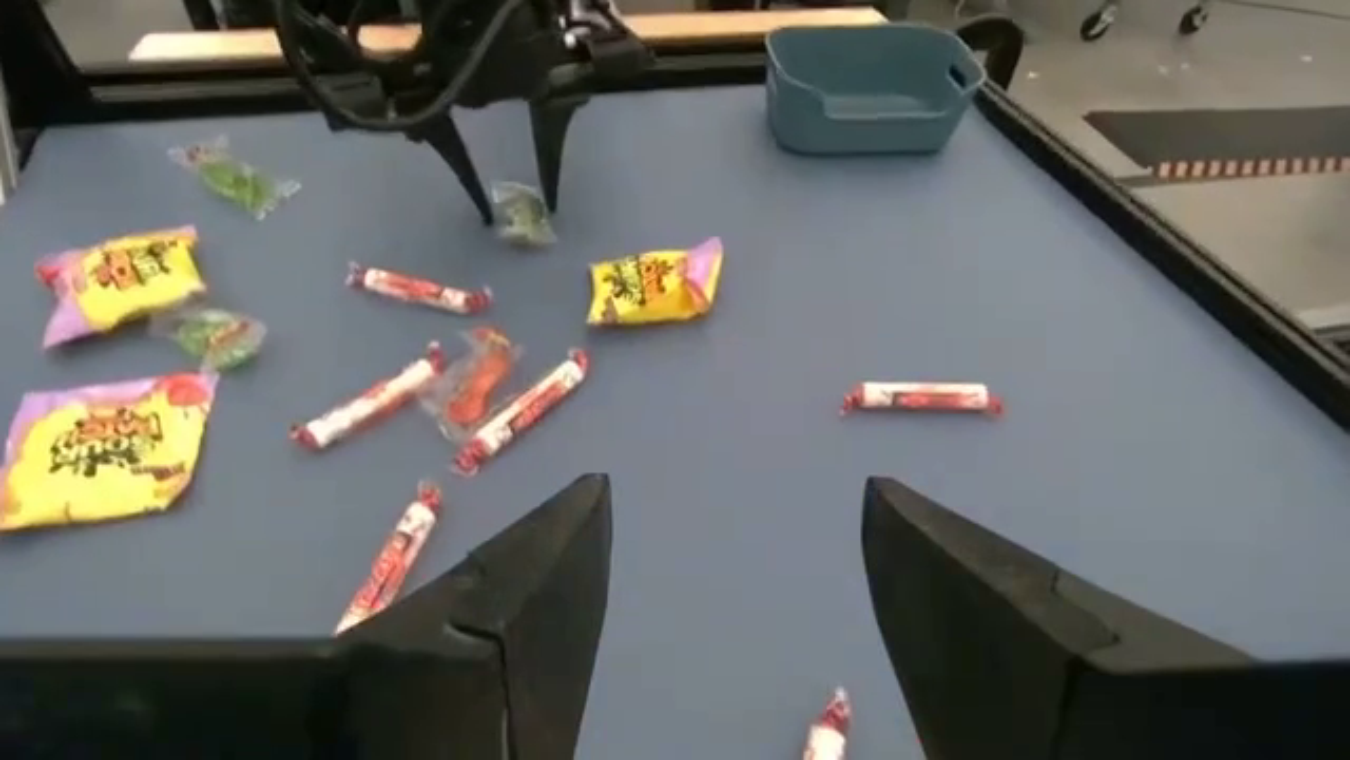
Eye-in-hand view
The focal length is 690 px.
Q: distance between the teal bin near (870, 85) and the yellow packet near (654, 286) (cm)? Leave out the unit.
32.6
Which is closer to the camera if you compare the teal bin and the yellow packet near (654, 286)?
yellow packet
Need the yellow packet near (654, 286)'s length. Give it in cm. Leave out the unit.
7.1
